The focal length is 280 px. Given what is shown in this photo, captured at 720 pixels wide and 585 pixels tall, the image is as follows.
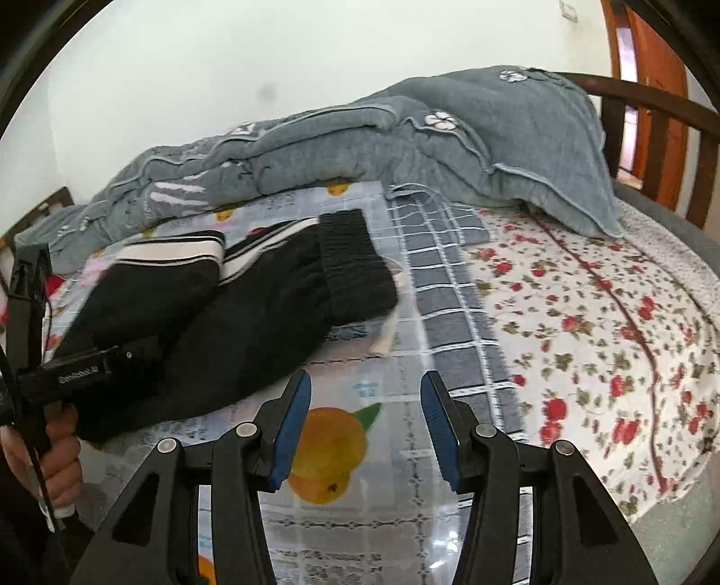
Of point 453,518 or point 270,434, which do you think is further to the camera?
point 453,518

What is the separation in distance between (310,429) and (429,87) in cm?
66.1

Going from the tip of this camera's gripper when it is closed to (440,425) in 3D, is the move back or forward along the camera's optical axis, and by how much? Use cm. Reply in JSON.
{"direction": "back", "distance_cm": 4.2}

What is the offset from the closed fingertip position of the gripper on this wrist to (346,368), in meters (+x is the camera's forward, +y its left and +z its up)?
(0.065, 0.015, -0.008)

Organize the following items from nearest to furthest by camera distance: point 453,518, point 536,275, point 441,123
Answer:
point 453,518, point 536,275, point 441,123

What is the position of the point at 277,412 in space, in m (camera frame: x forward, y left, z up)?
(0.087, 0.030, -0.036)

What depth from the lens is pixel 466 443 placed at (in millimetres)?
72

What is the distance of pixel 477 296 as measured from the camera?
239mm

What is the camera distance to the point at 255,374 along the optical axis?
0.187m

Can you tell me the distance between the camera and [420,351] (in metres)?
0.199

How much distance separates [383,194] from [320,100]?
0.423 m

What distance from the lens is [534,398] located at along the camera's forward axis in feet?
0.510

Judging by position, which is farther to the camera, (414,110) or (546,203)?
(414,110)

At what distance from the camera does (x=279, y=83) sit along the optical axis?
558 millimetres

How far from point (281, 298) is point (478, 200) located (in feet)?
1.233

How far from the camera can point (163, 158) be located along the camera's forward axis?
46.4cm

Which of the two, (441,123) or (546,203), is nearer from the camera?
(546,203)

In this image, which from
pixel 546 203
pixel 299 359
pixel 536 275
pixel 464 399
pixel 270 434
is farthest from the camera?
pixel 546 203

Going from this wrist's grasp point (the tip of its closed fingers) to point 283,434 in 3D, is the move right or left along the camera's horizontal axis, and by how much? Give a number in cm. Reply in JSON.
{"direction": "left", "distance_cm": 2.7}

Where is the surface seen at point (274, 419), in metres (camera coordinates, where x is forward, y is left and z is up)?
(0.082, 0.030, -0.037)

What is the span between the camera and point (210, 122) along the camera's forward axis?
61.1cm

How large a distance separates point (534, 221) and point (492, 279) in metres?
0.216

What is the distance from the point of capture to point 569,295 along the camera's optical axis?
22.4 centimetres

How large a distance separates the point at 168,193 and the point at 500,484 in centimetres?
68.7

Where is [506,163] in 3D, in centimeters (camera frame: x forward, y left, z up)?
(34.5, -21.7, 21.9)

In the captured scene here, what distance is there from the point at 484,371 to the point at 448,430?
0.374 ft

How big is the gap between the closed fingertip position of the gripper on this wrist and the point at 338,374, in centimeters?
6.6
